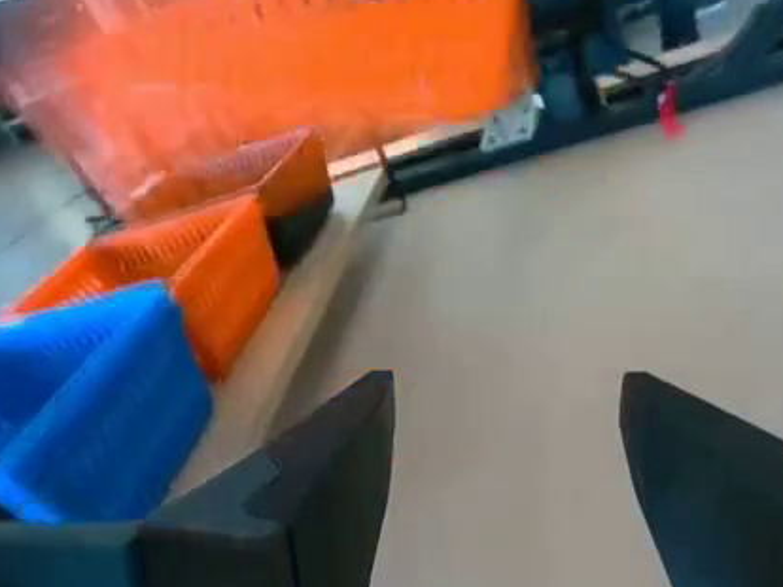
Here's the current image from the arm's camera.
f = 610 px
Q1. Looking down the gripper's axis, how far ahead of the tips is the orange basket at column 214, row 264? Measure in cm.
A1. 24.3 centimetres

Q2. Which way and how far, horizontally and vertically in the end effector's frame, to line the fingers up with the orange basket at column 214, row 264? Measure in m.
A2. left 0.150 metres; down 0.051 metres

